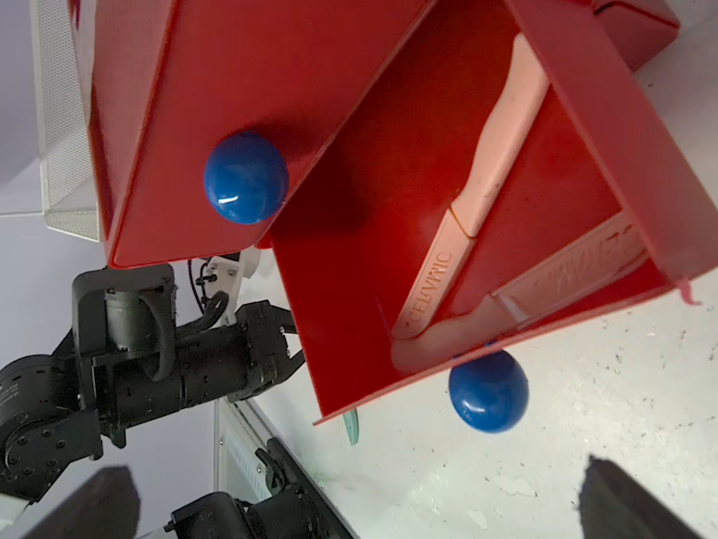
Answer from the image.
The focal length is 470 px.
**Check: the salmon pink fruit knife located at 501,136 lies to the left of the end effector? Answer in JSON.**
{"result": false}

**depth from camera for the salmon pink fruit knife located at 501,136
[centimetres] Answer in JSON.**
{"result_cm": 19.9}

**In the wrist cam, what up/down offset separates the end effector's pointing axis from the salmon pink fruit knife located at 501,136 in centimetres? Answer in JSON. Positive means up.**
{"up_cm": 2.8}

